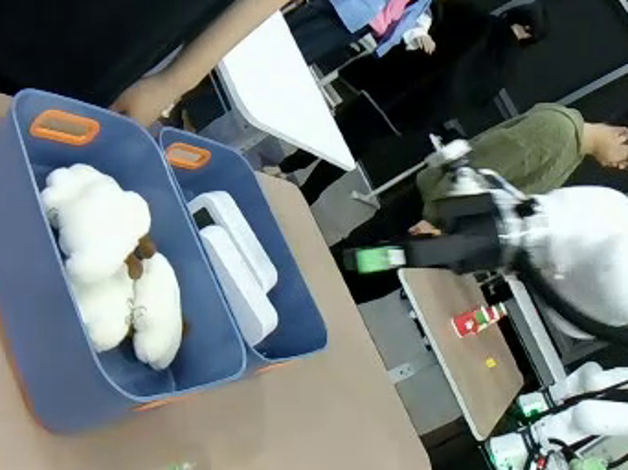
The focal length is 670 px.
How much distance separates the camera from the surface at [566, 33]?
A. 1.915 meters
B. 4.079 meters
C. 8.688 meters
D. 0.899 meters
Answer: B
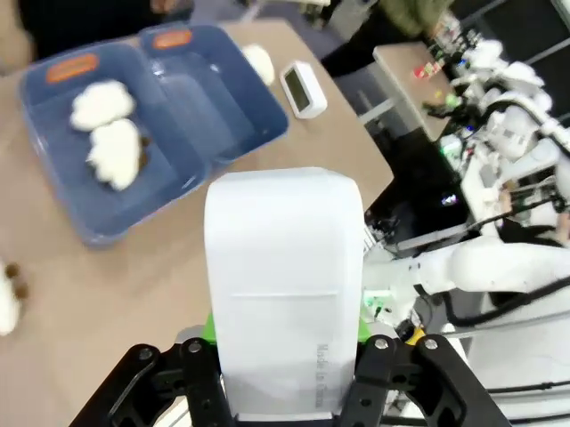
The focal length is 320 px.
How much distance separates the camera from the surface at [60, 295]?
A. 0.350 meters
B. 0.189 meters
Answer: A
